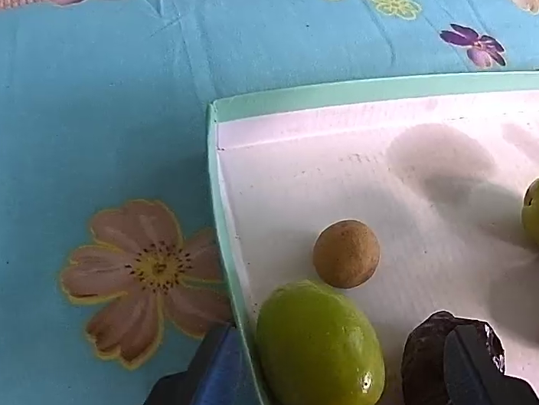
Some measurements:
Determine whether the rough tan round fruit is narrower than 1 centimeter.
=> No.
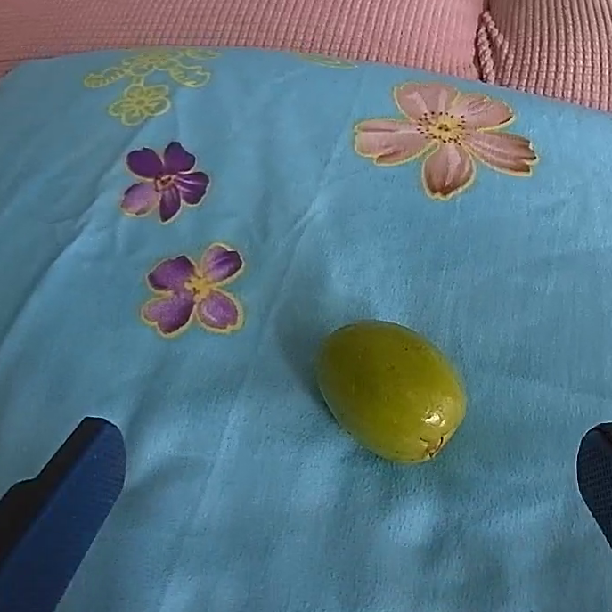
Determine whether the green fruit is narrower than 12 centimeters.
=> Yes.
